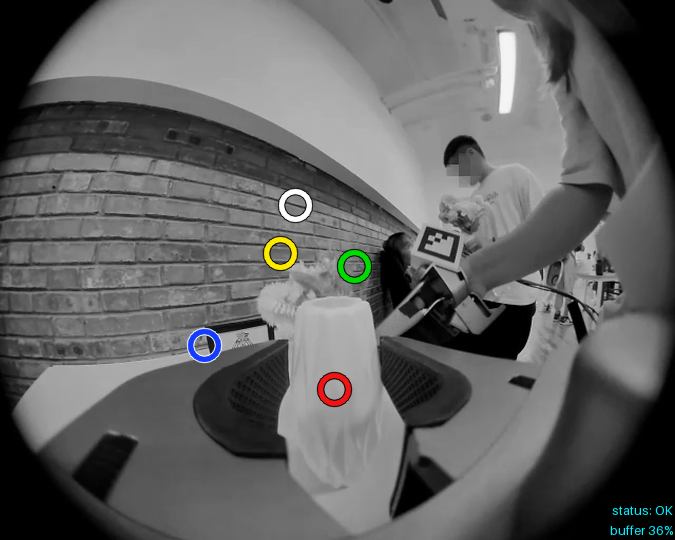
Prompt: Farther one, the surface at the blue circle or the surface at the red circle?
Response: The surface at the blue circle

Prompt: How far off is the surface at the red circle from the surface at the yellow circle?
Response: 54.9 centimeters

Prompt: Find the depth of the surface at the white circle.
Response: 61.3 centimeters

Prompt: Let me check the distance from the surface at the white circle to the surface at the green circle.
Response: 48.9 centimeters

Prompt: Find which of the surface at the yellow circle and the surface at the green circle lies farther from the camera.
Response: The surface at the green circle

